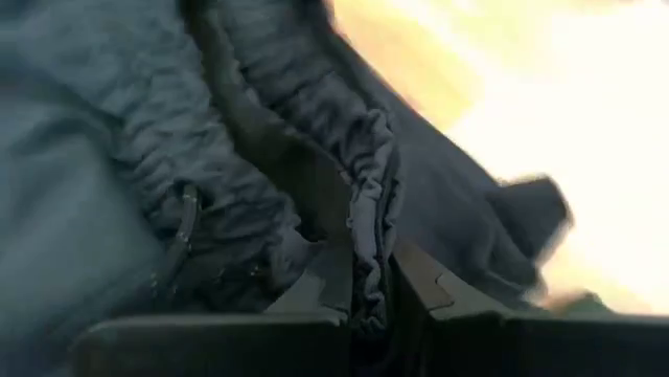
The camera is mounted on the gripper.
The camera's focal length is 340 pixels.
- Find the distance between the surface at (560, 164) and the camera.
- 196 millimetres
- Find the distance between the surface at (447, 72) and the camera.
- 218 millimetres
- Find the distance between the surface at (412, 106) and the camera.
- 206 millimetres
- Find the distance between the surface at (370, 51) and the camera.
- 220 millimetres
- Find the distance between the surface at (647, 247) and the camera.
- 179 millimetres
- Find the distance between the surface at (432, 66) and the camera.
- 219 millimetres
